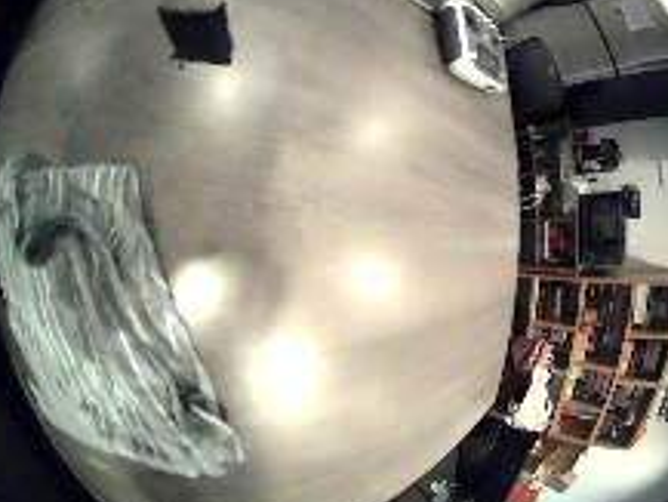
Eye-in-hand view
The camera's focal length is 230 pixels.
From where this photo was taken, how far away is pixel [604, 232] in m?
0.954 m
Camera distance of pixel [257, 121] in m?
0.171 m
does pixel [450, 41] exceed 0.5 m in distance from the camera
no
